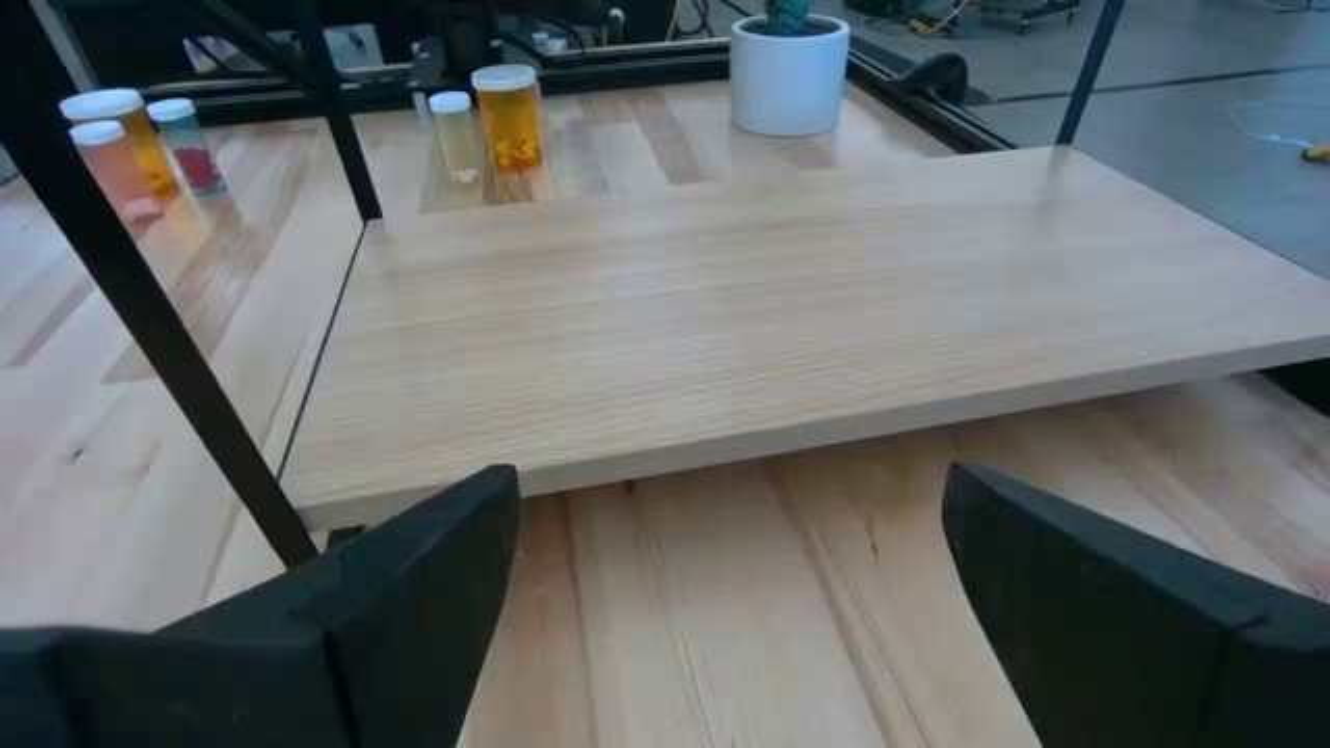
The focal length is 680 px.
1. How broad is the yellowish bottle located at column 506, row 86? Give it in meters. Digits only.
0.045
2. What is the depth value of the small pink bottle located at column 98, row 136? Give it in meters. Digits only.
0.434
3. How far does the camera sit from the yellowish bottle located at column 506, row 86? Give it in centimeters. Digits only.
50.5
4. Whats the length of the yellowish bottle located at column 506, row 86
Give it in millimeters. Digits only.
77
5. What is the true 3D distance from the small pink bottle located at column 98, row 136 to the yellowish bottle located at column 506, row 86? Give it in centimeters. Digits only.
26.6
